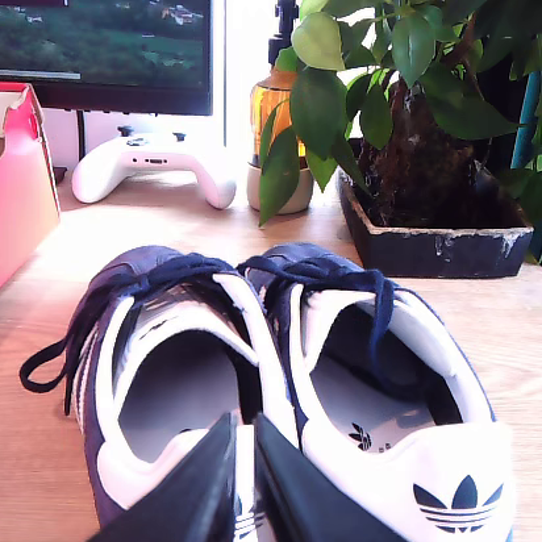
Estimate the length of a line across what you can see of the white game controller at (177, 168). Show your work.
Real span ≈ 15.1 cm
Opposite edges: (78, 163), (235, 171)
Apparent span = √((235 − 78)² + (171 − 163)²) = 157 px
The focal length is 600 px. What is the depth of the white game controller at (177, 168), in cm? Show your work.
Depth = focal length × real span ÷ apparent span = 600 × 15.1 ÷ 157 = 57.7 cm
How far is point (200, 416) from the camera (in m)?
0.260
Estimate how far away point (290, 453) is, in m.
0.108
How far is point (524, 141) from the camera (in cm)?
52.3
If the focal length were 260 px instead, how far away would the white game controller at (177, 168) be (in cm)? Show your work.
Depth = focal length × real span ÷ apparent span = 260 × 15.1 ÷ 157 = 25.0 cm
